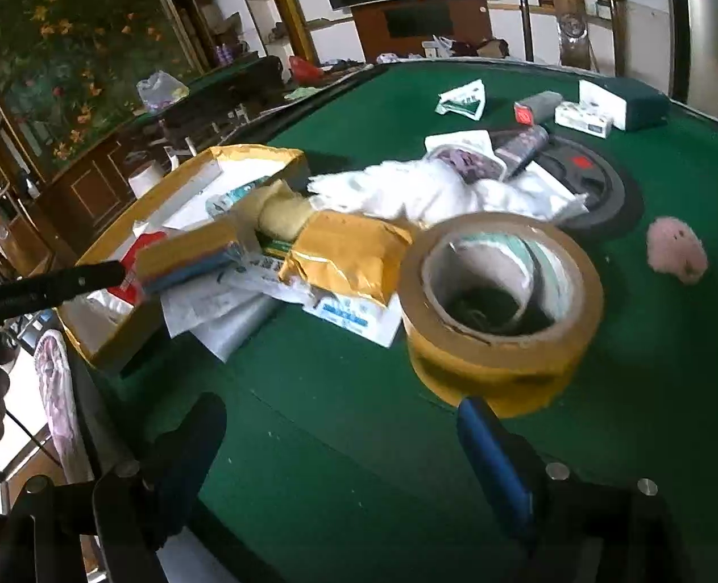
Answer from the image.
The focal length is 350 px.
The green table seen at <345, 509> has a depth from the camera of 149mm.
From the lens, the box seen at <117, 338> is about 227mm away.
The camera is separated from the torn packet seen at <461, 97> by 432mm.
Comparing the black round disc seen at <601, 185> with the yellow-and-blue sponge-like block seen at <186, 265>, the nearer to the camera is the yellow-and-blue sponge-like block.
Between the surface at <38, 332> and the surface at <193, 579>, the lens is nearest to the surface at <193, 579>.
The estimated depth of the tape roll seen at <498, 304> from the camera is 208mm.
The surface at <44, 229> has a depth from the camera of 1822mm.
